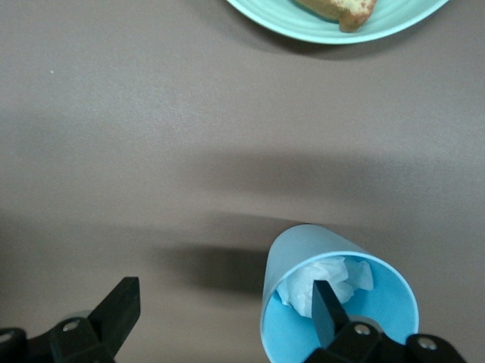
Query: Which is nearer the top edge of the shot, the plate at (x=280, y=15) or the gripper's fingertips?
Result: the plate at (x=280, y=15)
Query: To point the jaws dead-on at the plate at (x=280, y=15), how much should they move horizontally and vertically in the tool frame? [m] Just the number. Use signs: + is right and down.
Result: +0.033, -0.168
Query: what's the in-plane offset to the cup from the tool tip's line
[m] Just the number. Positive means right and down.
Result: +0.036, +0.027
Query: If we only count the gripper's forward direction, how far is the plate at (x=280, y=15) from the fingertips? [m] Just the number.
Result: 0.037
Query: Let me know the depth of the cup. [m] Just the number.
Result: 0.172
